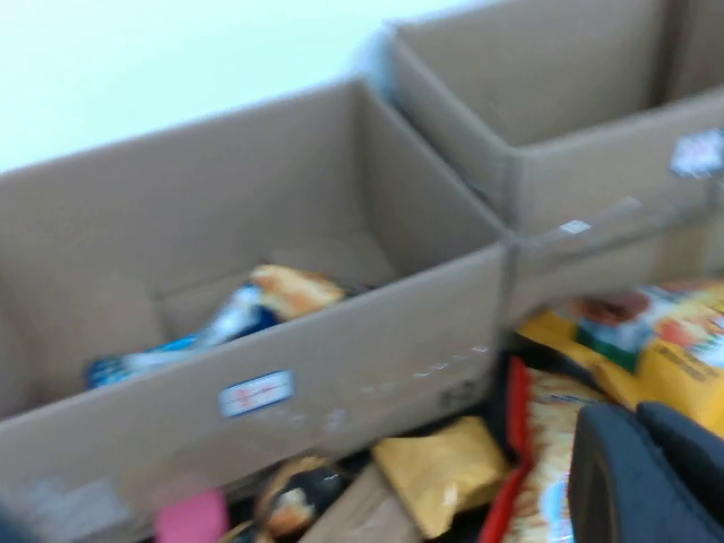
Operator: Can you see a red bag? Yes or no?
Robot: Yes.
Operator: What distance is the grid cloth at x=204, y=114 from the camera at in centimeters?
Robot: Grid cloth not found.
Operator: Find the distance between pixel x=592, y=505 and the camera. In centimeters, please.
Robot: 10.1 cm.
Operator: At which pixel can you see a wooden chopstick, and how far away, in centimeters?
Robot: Not visible.
Operator: I want to know how far pixel x=61, y=312 is from the camera. In centimeters, please.
Robot: 51.4 cm.
